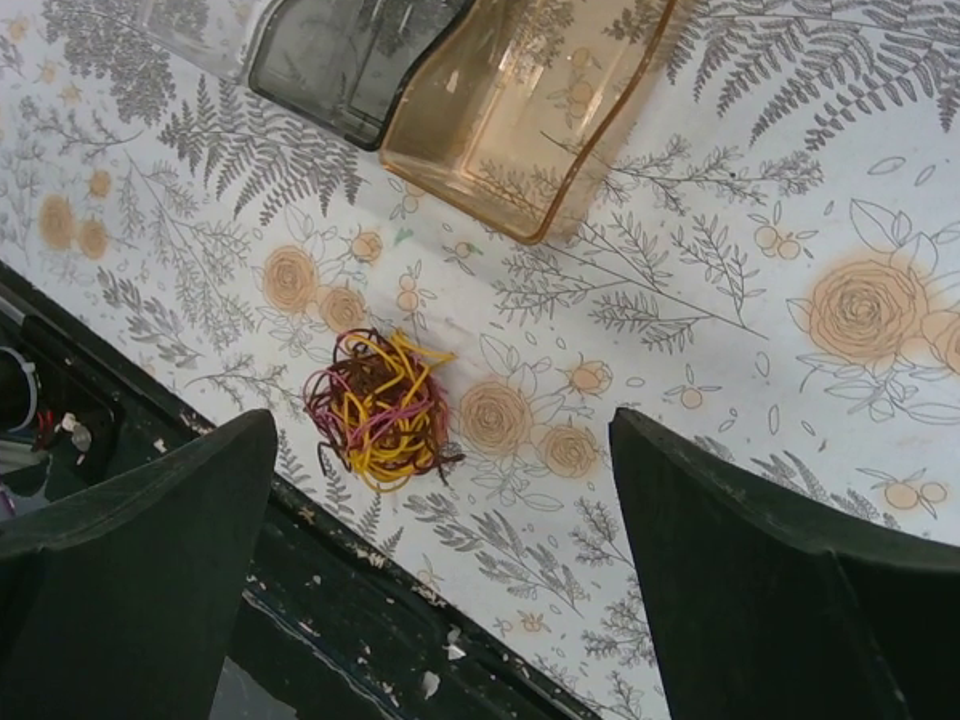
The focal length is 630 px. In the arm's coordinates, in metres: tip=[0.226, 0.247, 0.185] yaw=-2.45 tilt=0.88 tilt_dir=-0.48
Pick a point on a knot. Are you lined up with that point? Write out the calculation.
Knot: pixel (382, 406)
Going straight down, the gripper lands at: (597, 356)
Offset right in the picture: about -0.087 m
Offset up in the picture: about -0.022 m
Picture right, in the arm's axes = (cos(yaw), sin(yaw)) = (cos(-2.45), sin(-2.45)) = (-0.770, -0.638)
Picture up, in the arm's axes = (-sin(yaw), cos(yaw)) = (0.638, -0.770)
Move = offset right * picture right + offset up * picture up = -0.087 * (-0.770, -0.638) + (-0.022) * (0.638, -0.770) = (0.053, 0.072) m
New position = tip + move = (0.226, 0.247) + (0.053, 0.072) = (0.279, 0.319) m
Distance to move = sqrt(0.053^2 + 0.072^2) = 0.089 m
Lined up (within 0.02 m)? 0.089 >= 0.02, so no
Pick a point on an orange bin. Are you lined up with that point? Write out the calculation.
Orange bin: pixel (536, 95)
Going straight down, the gripper lands at: (597, 356)
Offset right in the picture: about -0.031 m
Offset up in the picture: about 0.124 m
Picture right, in the arm's axes = (cos(yaw), sin(yaw)) = (cos(-2.45), sin(-2.45)) = (-0.770, -0.638)
Picture up, in the arm's axes = (-sin(yaw), cos(yaw)) = (0.638, -0.770)
Move = offset right * picture right + offset up * picture up = -0.031 * (-0.770, -0.638) + 0.124 * (0.638, -0.770) = (0.103, -0.076) m
New position = tip + move = (0.226, 0.247) + (0.103, -0.076) = (0.329, 0.171) m
Distance to move = sqrt(0.103^2 + (-0.076)^2) = 0.128 m
Lined up (within 0.02 m)? 0.128 >= 0.02, so no
